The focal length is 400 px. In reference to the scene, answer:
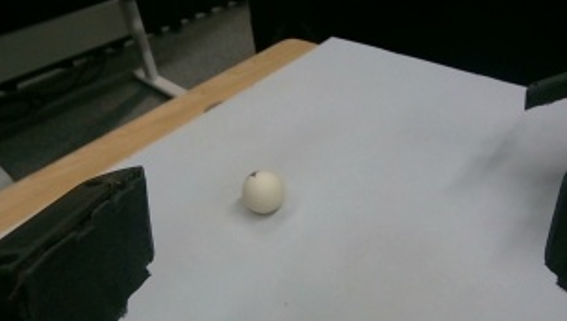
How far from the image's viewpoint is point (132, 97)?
185.0 cm

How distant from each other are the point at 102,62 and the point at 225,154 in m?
1.97

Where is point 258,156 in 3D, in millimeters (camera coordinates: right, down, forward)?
(-27, -4, 454)

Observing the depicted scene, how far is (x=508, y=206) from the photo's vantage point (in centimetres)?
36.4

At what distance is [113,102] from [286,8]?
2.961 feet

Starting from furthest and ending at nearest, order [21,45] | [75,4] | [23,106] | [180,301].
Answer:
[23,106]
[75,4]
[21,45]
[180,301]

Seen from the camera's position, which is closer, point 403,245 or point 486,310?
point 486,310

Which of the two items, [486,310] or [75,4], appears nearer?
[486,310]

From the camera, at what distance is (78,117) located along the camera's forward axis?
5.729 feet

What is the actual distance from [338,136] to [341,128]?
15 mm

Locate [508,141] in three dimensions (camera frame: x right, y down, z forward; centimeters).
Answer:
(25.5, -2.1, 43.7)

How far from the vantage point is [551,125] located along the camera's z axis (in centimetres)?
45.3

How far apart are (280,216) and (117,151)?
0.823 feet

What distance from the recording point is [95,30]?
1692 millimetres

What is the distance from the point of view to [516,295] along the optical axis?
0.29 m

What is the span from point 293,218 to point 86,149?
30.4 centimetres

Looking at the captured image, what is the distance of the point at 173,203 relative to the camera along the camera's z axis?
1.333 feet

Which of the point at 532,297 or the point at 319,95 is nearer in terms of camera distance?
the point at 532,297

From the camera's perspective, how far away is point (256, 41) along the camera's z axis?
1692 mm

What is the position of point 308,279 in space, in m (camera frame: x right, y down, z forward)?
(0.021, 0.097, 0.324)

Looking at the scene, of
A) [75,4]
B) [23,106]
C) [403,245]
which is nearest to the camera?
[403,245]

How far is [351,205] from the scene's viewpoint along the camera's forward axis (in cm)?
38.5

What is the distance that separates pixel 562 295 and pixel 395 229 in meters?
0.14
